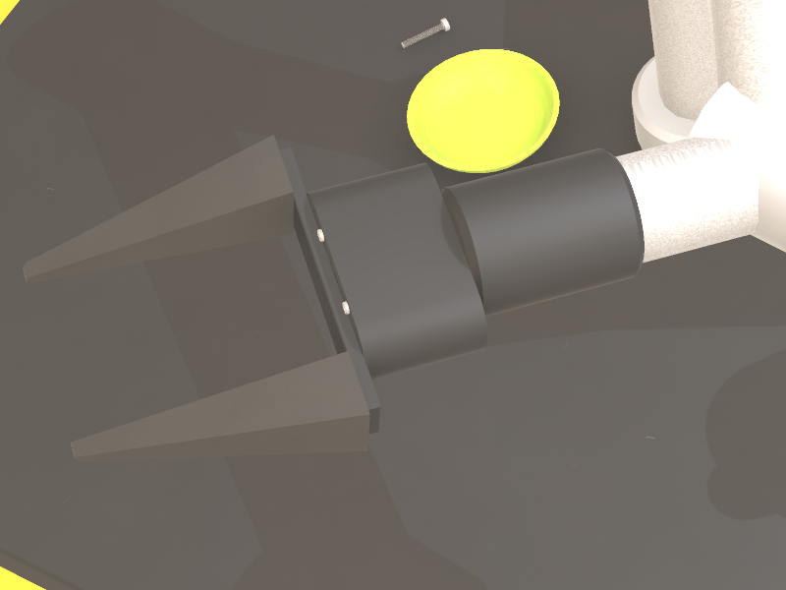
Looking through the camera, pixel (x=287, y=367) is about 126 cm away.
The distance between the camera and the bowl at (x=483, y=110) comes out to 133 cm.
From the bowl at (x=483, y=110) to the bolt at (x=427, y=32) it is 7 cm.
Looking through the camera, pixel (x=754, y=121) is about 92 cm away.
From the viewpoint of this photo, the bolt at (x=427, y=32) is 137 cm away.
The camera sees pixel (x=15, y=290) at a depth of 132 cm.
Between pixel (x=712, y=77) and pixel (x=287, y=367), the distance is 28 cm.
